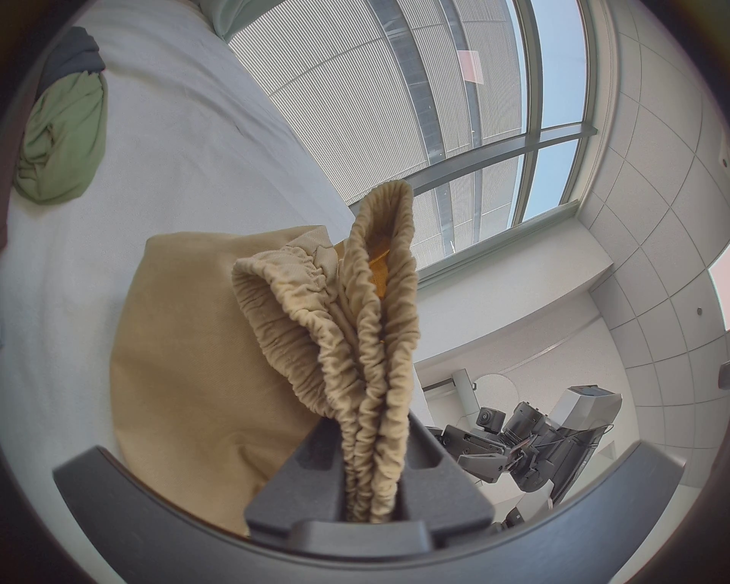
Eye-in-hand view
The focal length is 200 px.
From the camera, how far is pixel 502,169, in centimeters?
129.1 centimeters
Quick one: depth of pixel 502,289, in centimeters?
177.3 centimeters
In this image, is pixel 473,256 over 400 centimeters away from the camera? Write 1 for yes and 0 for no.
0
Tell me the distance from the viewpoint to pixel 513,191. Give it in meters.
1.538 meters
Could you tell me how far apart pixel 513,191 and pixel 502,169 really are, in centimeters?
39.9 centimeters
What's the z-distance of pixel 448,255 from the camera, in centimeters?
196.5 centimeters
